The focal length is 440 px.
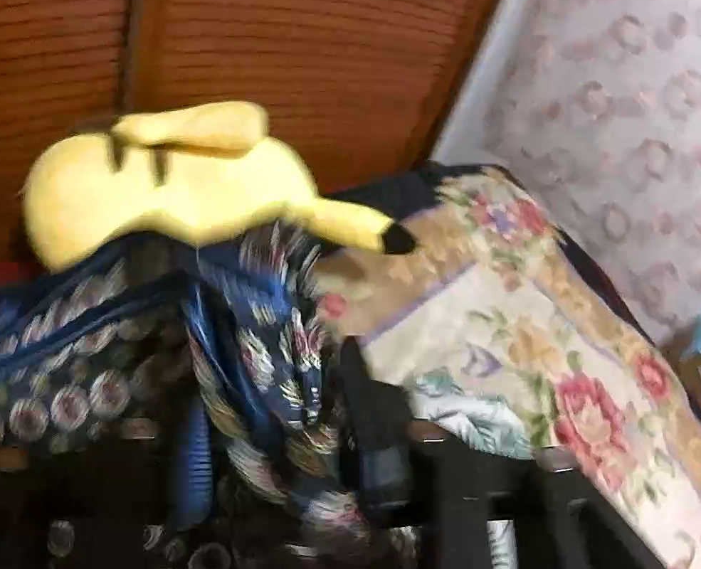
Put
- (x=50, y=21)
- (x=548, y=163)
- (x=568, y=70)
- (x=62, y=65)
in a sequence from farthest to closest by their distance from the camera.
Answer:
1. (x=548, y=163)
2. (x=568, y=70)
3. (x=62, y=65)
4. (x=50, y=21)

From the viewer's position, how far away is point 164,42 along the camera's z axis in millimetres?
499

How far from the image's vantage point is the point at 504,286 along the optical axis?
920 millimetres

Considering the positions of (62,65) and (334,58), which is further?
(334,58)

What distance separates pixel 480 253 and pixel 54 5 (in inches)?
36.11

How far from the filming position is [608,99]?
141.5cm

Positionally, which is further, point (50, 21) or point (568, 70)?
point (568, 70)

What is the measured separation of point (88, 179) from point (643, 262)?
1.829m

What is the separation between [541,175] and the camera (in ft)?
5.740

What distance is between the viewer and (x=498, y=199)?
42.26 inches

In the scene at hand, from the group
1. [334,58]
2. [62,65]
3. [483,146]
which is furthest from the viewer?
[483,146]

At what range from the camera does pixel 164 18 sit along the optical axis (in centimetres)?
47.3

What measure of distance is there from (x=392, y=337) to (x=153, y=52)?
560mm

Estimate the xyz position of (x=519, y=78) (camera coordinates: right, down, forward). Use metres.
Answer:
(0.783, -0.870, 1.685)

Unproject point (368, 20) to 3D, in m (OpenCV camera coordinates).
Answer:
(0.047, -0.466, 0.682)

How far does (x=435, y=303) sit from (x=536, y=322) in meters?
0.271

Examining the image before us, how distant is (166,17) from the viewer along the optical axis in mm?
472

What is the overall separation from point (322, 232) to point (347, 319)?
0.489ft

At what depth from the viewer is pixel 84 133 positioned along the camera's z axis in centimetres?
43.5

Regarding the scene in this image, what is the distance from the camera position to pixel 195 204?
19.48 inches

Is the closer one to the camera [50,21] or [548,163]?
[50,21]

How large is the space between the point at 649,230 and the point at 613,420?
102.8 cm

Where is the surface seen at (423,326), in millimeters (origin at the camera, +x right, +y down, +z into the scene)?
(124, 72, 742)
